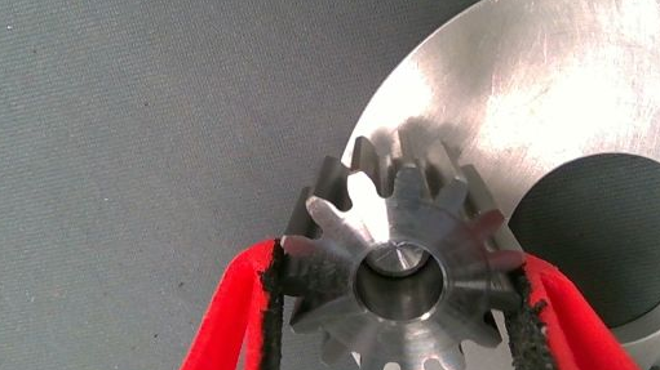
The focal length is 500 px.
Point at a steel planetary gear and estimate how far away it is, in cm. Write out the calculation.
Pixel: (401, 279)
Opposite edges: (287, 255), (510, 269)
Span in the image = √((510 − 287)² + (269 − 255)²) = 223 px
Real span ≈ 3.8 cm
Distance = focal length × real span ÷ span in the image = 500 × 3.8 ÷ 223 = 8.5 cm
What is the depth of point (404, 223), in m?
0.082
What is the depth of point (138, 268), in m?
0.137
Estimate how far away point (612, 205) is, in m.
0.118
